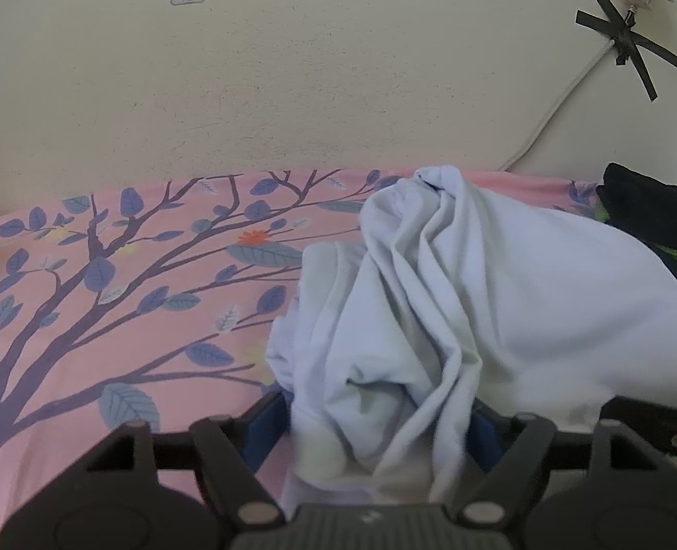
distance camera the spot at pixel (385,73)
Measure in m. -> 0.350 metres
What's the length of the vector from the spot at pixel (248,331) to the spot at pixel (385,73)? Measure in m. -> 0.291 metres
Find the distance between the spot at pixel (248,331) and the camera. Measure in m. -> 0.209 metres
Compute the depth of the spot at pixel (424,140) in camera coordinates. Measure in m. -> 0.399 metres
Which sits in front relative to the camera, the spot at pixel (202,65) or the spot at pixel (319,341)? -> The spot at pixel (319,341)
